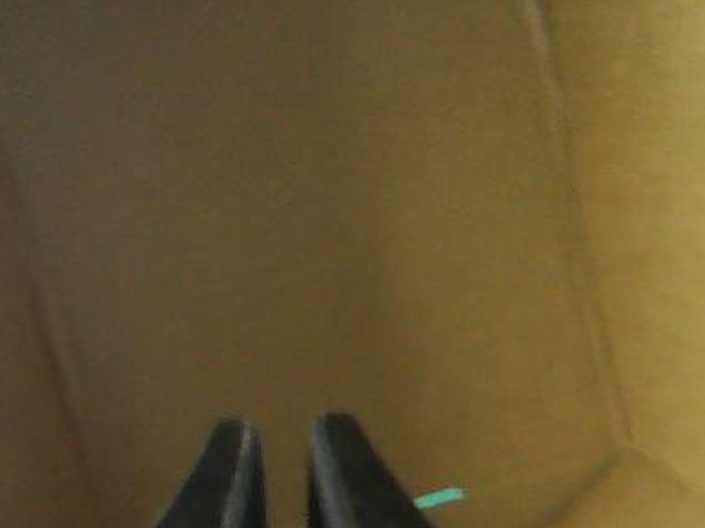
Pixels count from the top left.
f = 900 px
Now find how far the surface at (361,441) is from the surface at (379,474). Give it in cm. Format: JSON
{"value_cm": 0.9}
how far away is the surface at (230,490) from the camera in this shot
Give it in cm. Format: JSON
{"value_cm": 9.5}
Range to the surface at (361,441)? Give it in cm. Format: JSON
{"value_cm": 10.8}
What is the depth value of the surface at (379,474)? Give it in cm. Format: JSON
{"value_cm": 10.0}
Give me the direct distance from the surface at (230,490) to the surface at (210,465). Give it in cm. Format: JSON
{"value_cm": 0.7}
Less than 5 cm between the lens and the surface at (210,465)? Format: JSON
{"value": false}
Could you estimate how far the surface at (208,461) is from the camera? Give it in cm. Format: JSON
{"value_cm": 10.2}
